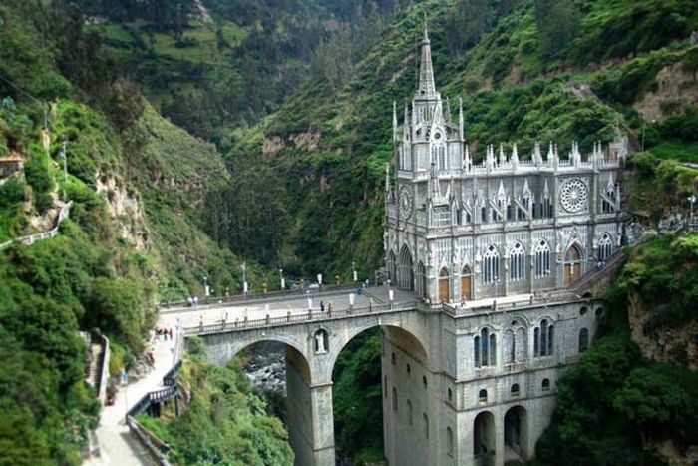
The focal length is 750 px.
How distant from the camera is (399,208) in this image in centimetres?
5616

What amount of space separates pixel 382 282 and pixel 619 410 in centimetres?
2014

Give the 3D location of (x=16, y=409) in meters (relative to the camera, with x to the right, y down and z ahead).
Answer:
(-11.57, 6.14, 26.11)

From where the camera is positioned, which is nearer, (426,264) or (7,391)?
(7,391)

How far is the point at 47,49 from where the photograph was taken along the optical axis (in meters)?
63.1

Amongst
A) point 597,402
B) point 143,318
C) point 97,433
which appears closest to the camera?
point 97,433

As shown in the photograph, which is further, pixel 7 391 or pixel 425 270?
pixel 425 270

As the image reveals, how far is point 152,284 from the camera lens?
50312 mm

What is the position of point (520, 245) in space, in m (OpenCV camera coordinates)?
(12.64, 0.96, 55.47)

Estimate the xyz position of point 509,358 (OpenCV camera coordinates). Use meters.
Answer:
(11.42, 8.97, 53.56)

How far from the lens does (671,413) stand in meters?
46.3

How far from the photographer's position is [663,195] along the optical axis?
55.7 meters

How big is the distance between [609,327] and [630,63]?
31174 mm

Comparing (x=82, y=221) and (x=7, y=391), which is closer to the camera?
(x=7, y=391)

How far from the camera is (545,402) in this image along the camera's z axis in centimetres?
5466

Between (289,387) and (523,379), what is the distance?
1755 cm

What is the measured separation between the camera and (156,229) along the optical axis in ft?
250

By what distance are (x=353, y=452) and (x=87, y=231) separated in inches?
1253

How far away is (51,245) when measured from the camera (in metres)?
36.4

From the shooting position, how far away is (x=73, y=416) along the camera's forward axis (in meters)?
29.7

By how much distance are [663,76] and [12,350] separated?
2376 inches

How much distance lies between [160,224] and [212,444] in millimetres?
46281

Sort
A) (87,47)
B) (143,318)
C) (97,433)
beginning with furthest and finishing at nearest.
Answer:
(87,47)
(143,318)
(97,433)
